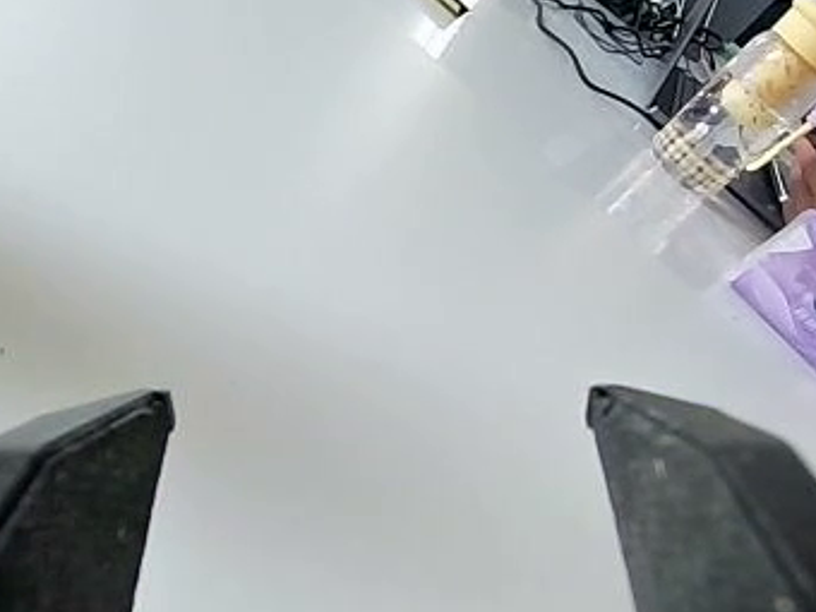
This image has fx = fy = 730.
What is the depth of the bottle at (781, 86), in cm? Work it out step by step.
Actual size: about 7.2 cm
Edges: (745, 48), (806, 113)
Size in the image = sqrt((806 - 745)^2 + (113 - 48)^2) = 89 px
Distance = focal length * actual size / size in the image = 730 * 7.2 / 89 = 59.1 cm
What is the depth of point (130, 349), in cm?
18.6
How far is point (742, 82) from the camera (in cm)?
59.3
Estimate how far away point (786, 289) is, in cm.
51.5
